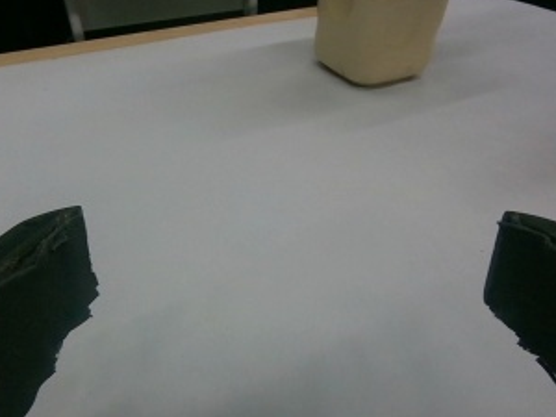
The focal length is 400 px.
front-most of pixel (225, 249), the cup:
pixel (225, 249)
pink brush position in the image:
not in this picture
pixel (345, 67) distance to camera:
13.5 in
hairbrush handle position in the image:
no hairbrush handle in this image
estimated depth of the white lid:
not in the image
